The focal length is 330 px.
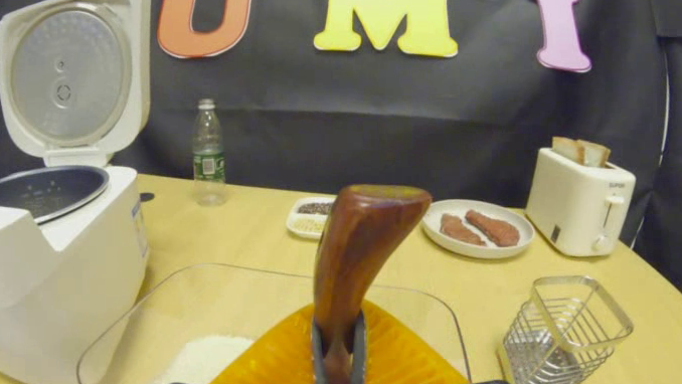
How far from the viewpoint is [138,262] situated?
0.898ft

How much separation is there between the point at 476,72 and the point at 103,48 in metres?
0.739

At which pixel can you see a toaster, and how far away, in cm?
[577, 201], 39.8 cm

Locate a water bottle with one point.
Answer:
(207, 155)

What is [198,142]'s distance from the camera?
21.32 inches

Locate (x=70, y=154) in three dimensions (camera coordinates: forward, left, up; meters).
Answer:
(0.270, 0.311, 0.046)

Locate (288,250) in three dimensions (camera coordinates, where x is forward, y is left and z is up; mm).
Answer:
(443, 74, -95)

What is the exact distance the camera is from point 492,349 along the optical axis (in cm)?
25.5

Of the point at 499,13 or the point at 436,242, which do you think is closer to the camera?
the point at 436,242

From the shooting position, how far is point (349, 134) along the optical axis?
2.432 ft

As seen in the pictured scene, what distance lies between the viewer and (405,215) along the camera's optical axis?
9.3cm

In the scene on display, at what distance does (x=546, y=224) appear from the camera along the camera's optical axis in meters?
0.487

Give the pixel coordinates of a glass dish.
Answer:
[161,316]

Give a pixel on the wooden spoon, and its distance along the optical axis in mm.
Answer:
(358, 238), 93 mm

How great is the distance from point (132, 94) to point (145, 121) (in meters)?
0.037

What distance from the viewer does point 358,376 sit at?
0.254 ft

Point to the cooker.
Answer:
(30, 273)

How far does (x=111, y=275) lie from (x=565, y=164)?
616 mm

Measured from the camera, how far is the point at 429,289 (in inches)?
14.35

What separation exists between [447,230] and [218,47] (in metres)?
0.700

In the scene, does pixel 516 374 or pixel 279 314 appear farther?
pixel 279 314

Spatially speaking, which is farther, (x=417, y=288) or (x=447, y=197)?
(x=447, y=197)

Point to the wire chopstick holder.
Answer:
(563,332)
